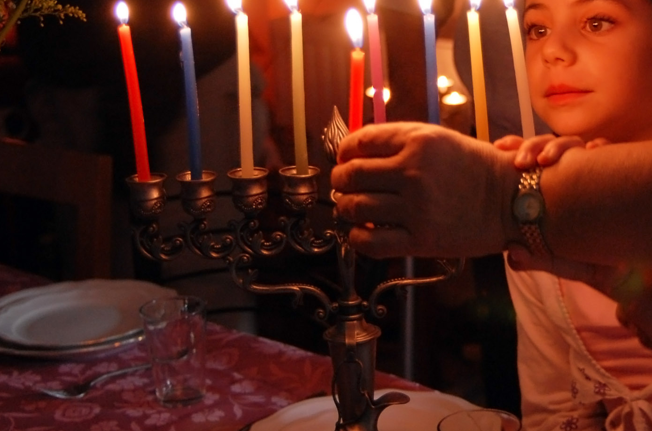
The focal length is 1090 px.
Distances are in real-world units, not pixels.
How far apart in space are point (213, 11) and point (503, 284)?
115cm

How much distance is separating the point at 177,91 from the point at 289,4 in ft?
6.88

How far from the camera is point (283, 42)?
470cm

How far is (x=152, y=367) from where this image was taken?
1.48 metres

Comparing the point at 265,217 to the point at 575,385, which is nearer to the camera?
the point at 575,385

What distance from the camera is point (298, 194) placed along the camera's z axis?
92 cm

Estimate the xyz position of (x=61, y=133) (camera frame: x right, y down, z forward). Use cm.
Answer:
(-76, -24, 318)

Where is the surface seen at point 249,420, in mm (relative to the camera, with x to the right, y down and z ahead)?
(-97, 259, 1375)

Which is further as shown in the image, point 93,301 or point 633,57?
point 93,301

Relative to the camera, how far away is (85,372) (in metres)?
1.56

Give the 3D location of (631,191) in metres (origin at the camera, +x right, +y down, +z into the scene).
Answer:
(0.24, -0.02, 0.86)

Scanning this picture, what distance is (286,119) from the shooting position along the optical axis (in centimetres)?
492

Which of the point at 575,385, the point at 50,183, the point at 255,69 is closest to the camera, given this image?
the point at 575,385

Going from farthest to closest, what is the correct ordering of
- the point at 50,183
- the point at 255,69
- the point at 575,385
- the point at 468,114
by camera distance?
the point at 468,114
the point at 255,69
the point at 50,183
the point at 575,385

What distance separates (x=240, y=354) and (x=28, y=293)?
0.43m

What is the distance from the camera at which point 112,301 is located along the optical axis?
181 cm

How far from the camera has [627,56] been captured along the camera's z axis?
1397 mm

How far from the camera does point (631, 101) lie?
1399 millimetres

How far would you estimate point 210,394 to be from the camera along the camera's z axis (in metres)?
1.46

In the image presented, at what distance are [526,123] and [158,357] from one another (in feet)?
2.19

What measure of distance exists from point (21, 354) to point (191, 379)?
29cm

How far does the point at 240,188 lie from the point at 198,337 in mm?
572

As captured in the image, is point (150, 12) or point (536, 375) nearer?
point (536, 375)
